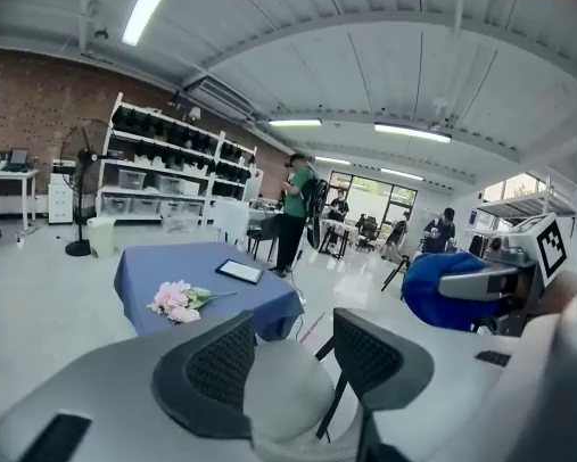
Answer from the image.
Query: Give me the range from the camera to the point at (277, 97). (in metres)
Result: 2.86
Query: How far is the chair seat @ (289, 385) away from the point at (363, 283)? (in metres)
Result: 2.50
Query: How far does the camera sit from the chair seat @ (289, 385)? (in metres)
Result: 0.50
Query: How far is the point at (363, 283) from where the picture was taken? (in metres)
Result: 2.64
